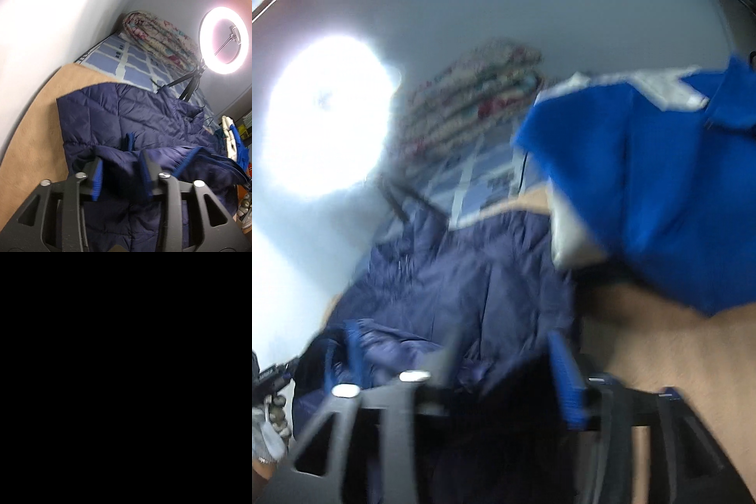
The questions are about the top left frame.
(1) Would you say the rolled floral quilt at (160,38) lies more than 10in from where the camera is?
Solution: yes
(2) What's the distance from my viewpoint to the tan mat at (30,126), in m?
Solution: About 0.146m from the camera.
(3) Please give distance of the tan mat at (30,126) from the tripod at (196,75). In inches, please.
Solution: Just about 19.7in.
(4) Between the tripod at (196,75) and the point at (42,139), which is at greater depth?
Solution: The tripod at (196,75).
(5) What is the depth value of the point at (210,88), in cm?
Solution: Roughly 142.1cm.
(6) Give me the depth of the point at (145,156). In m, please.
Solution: I'd say 0.102m.
